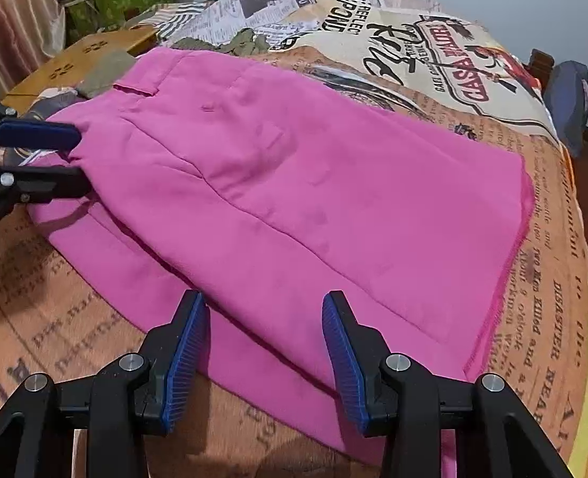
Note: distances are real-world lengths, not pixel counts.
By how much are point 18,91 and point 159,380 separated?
3.147ft

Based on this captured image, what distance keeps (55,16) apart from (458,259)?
1.995 meters

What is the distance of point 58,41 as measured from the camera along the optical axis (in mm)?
1152

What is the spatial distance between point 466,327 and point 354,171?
11.6 cm

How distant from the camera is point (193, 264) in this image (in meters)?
0.130

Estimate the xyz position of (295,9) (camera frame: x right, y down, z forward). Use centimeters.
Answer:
(1.5, -44.5, 52.4)

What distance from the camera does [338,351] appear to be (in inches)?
3.81

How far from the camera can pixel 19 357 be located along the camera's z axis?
90 mm

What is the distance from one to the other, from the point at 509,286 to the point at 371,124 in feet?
0.494

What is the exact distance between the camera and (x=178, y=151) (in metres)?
0.170

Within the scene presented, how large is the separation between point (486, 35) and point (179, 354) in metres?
0.662

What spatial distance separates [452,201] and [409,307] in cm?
9.1

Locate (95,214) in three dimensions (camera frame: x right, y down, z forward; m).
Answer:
(-0.103, -0.012, 0.147)

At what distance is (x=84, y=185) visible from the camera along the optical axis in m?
0.144

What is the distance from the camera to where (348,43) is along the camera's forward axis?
1.235 ft

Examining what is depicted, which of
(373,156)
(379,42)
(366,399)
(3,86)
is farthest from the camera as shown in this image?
(3,86)

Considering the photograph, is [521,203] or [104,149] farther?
[521,203]

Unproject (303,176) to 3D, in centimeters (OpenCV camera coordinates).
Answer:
(0.6, -3.7, 19.0)

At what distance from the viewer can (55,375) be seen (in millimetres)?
89

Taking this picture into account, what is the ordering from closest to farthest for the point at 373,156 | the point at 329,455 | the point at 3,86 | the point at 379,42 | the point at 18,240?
the point at 329,455, the point at 18,240, the point at 373,156, the point at 379,42, the point at 3,86

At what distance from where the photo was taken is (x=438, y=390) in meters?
0.073

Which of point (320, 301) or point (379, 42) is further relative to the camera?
point (379, 42)

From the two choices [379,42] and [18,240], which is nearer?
[18,240]
